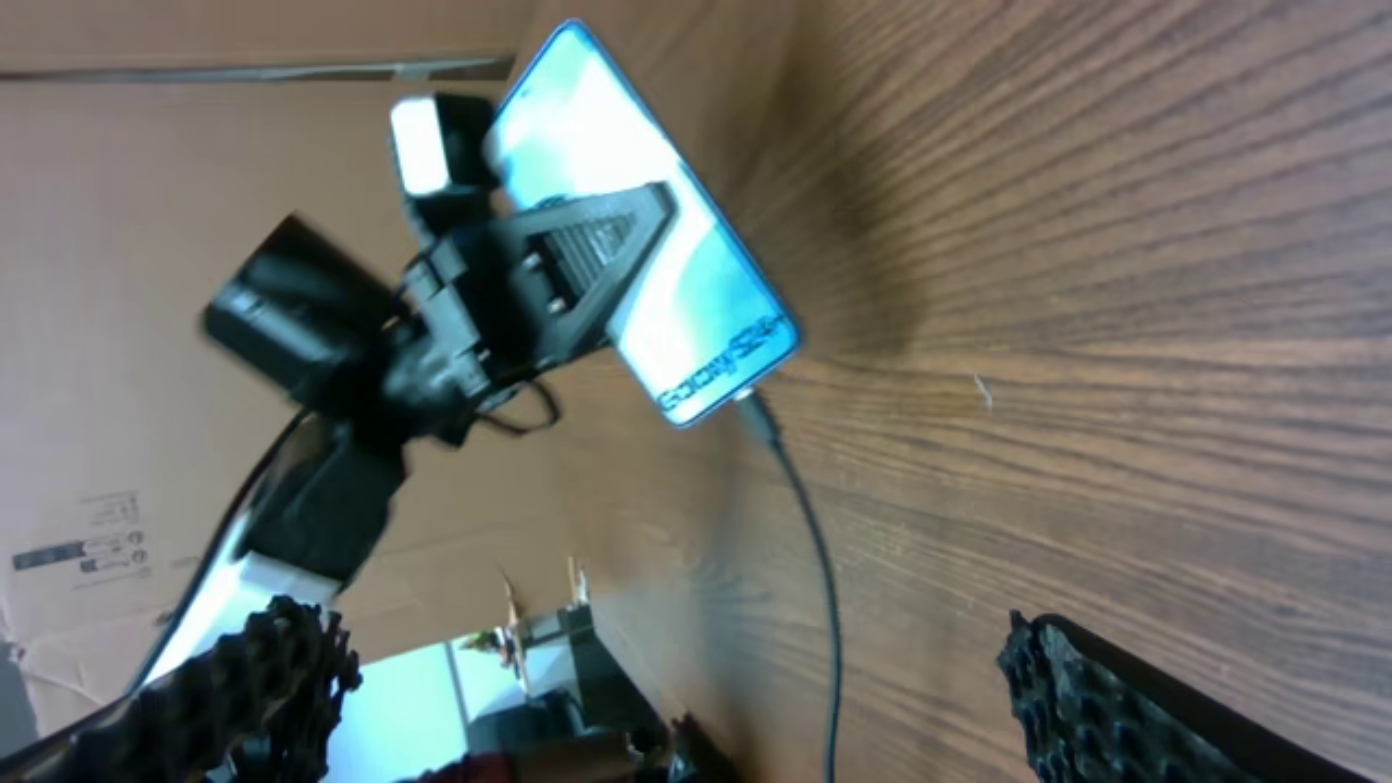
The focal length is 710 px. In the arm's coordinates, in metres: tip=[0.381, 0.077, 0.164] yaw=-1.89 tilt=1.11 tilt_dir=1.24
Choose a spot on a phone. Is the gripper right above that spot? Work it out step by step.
Phone: at (703, 329)
Where the gripper would land: (1359, 406)
Error right in the picture ≈ -0.172 m
Error up in the picture ≈ -0.023 m, ignoring height (the point only appears above the landing spot because of the viewpoint)
Picture right, in the arm's axes = (cos(yaw), sin(yaw)) = (cos(-1.89), sin(-1.89)) = (-0.314, -0.949)
Picture up, in the arm's axes = (-sin(yaw), cos(yaw)) = (0.949, -0.314)
Move = error right · picture right + error up · picture up = -0.172 · (-0.314, -0.949) + (-0.023) · (0.949, -0.314) = (0.032, 0.170) m
Target = tip + move = (0.381, 0.077) + (0.032, 0.170) = (0.413, 0.247) m
Length of the move = √(0.032² + 0.170²) = 0.173 m
Lined up (within 0.02 m)? 0.173 ≥ 0.02, so no
